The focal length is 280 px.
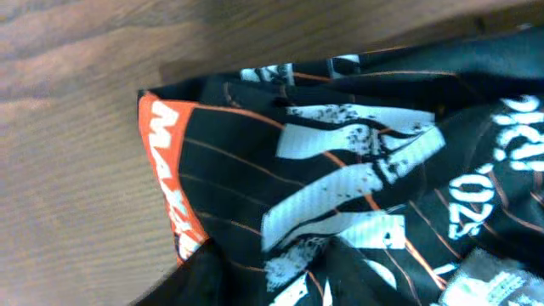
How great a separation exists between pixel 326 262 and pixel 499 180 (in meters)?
0.056

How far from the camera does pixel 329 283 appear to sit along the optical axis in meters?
0.085

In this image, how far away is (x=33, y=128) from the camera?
0.446ft

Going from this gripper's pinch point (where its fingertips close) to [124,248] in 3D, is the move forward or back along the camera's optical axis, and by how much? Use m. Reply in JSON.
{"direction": "forward", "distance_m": 0.052}

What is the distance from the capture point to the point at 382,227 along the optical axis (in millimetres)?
82

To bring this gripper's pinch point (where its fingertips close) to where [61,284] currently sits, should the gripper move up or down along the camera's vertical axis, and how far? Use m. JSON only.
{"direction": "down", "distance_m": 0.044}

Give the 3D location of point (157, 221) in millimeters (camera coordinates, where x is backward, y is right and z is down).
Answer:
(-138, -59, 34)

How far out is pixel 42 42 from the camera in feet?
0.401

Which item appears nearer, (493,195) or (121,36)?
(493,195)

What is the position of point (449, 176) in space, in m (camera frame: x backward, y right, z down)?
(-0.079, 0.051, 0.007)

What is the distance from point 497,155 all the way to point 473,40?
0.036 metres

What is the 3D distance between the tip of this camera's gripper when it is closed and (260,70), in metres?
0.067

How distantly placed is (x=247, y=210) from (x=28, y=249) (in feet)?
0.534

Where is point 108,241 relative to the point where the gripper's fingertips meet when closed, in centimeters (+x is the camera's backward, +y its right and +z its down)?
(-5.2, -8.9, 1.4)

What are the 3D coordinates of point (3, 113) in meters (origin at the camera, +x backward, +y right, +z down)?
(-0.136, -0.135, -0.020)

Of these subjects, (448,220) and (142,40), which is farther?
(142,40)

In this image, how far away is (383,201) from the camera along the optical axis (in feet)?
0.261

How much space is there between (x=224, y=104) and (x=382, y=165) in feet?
0.164

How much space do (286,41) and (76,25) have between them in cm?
9.1

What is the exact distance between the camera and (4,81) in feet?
0.430

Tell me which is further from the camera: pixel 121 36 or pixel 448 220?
pixel 121 36

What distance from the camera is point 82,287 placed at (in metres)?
0.160

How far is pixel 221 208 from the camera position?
82 mm

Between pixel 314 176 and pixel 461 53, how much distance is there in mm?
60

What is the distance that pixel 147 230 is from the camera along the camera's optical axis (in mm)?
141
